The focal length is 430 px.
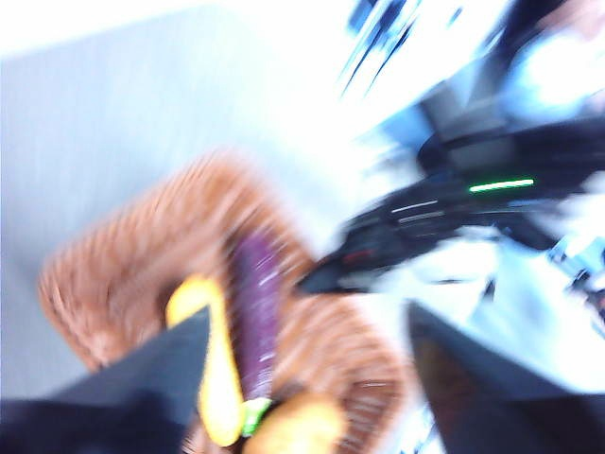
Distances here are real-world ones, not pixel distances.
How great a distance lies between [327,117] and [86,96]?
1.318 feet

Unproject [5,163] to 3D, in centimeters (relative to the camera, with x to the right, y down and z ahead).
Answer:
(-37.4, -7.9, 52.8)

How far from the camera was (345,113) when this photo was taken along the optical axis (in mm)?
839

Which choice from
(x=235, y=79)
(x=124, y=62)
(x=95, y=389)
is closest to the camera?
(x=95, y=389)

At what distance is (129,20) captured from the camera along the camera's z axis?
28.49 inches

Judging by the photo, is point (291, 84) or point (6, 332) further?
point (291, 84)

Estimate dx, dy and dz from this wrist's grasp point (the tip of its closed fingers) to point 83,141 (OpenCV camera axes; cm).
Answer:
(-30.5, -14.3, 45.1)

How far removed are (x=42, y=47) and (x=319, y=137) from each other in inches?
17.52

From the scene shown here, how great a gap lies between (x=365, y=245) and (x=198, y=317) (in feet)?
0.85

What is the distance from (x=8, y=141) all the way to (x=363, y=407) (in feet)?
2.03

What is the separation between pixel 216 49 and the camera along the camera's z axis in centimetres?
76.8

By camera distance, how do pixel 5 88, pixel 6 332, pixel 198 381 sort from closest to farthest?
pixel 198 381, pixel 6 332, pixel 5 88

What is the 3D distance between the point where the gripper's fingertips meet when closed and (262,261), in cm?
30.0

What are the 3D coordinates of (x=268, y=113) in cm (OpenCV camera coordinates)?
(-7.1, -19.8, 74.8)

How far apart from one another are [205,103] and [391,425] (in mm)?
695

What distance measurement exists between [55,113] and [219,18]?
1.234ft

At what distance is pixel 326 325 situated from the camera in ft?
1.59

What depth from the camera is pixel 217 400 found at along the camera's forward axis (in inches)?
2.38

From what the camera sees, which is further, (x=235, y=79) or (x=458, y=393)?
(x=235, y=79)

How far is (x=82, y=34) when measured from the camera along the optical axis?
0.67 m

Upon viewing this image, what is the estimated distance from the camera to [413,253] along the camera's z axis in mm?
336

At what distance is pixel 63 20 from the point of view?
644 millimetres

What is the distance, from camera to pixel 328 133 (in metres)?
0.79

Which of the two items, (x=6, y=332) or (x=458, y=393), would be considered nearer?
(x=458, y=393)

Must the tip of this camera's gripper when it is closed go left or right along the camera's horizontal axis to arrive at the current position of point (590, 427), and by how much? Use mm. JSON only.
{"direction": "right", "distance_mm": 35}

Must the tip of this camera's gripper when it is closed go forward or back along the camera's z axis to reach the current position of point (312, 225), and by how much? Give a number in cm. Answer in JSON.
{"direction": "forward", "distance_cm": 54.1}

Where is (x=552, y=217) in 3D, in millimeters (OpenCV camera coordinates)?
(168, -7, 299)
